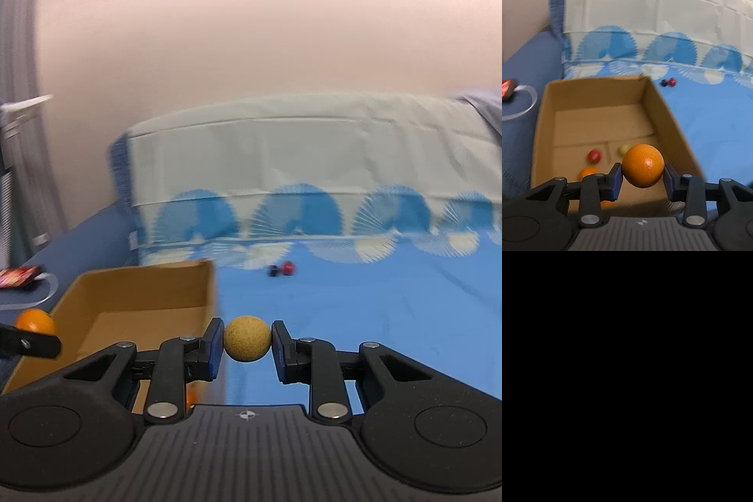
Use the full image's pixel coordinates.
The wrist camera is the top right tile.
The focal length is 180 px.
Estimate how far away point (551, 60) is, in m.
0.54
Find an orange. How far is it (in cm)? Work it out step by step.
Pixel: (642, 165)
Opposite edges: (640, 143), (643, 188)
Size in the image = sqrt((643 - 640)**2 + (188 - 143)**2) = 45 px
Actual size ~ 3.6 cm
Depth = focal length * actual size / size in the image = 180 * 3.6 / 45 = 14.4 cm
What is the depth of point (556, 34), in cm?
63.0
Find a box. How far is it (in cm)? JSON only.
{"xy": [598, 94], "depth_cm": 49.1}
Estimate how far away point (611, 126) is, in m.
0.48
